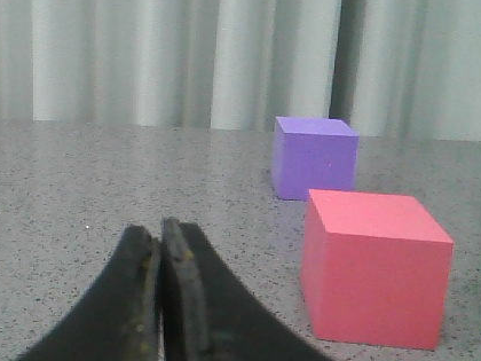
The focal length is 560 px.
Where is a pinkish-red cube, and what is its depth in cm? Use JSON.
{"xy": [378, 256], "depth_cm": 27.7}
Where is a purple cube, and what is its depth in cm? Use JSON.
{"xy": [314, 150], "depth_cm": 47.0}
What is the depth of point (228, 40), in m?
0.684
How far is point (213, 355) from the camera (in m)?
0.070
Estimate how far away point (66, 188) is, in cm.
49.2
